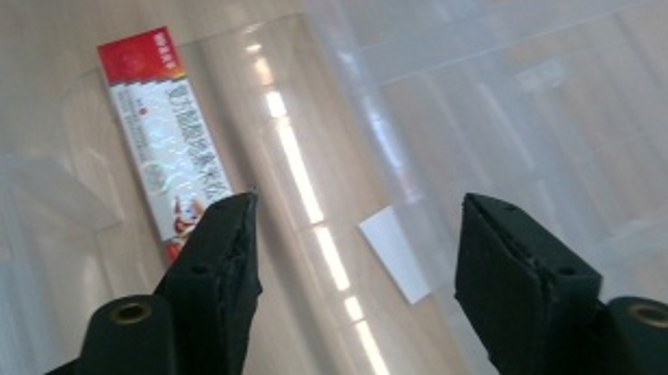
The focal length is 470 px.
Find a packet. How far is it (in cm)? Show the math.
Position in the image: (155, 139)
Opposite edges: (131, 154), (207, 128)
Apparent span = √((207 - 131)² + (154 - 128)²) = 80 px
True span ≈ 3.9 cm
Depth = focal length · true span / apparent span = 470 · 3.9 / 80 = 22.9 cm
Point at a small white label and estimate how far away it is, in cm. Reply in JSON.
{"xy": [395, 254], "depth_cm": 25.9}
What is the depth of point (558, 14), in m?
0.323
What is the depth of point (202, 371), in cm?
7.6
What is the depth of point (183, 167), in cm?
23.2
